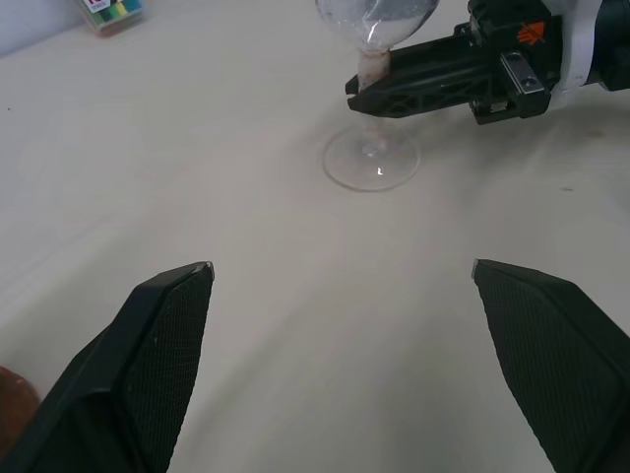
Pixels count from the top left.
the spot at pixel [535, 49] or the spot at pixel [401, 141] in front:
The spot at pixel [535, 49]
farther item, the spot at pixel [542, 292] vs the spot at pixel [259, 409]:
The spot at pixel [259, 409]
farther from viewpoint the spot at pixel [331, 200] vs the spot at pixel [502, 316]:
The spot at pixel [331, 200]
